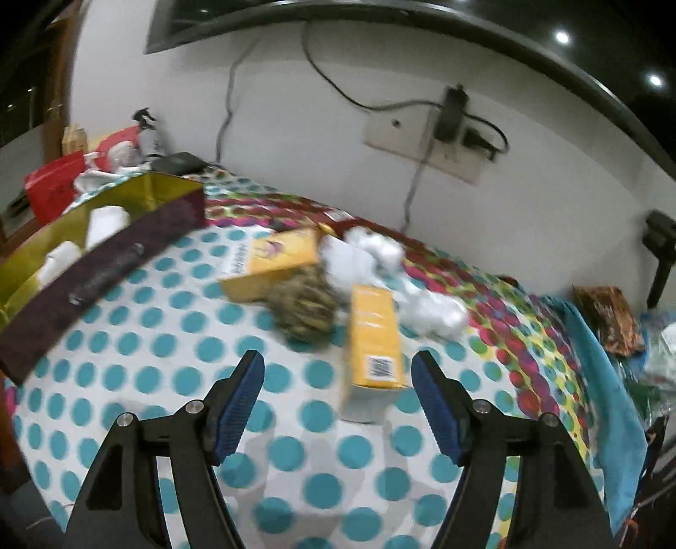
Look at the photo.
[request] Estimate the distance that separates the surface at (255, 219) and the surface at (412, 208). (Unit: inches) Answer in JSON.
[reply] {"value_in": 9.1}
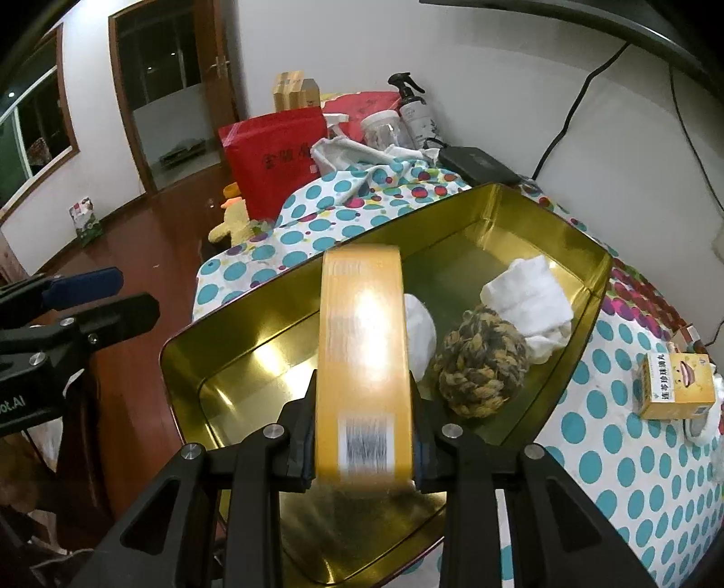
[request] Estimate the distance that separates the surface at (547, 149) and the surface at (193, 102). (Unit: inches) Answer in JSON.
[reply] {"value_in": 142.1}
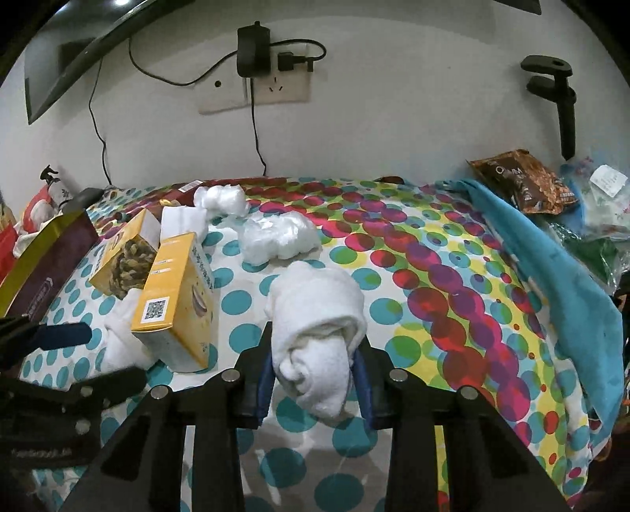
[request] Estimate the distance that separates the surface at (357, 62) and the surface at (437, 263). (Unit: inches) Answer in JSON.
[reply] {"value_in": 10.4}
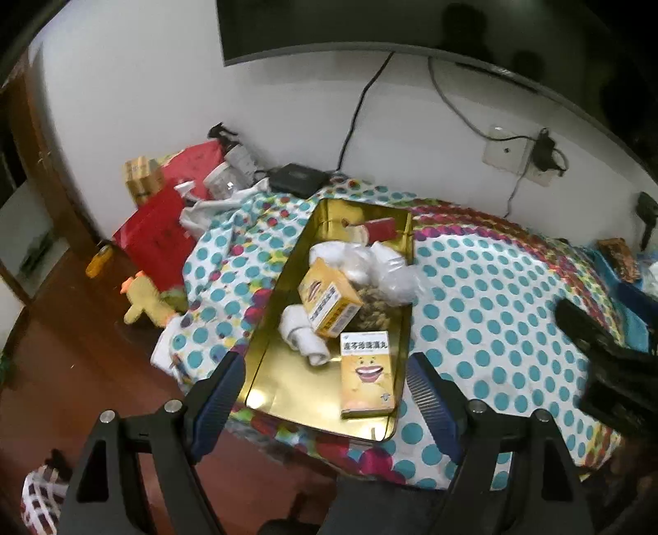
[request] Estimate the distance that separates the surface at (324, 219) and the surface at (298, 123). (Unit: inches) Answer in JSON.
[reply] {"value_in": 10.1}
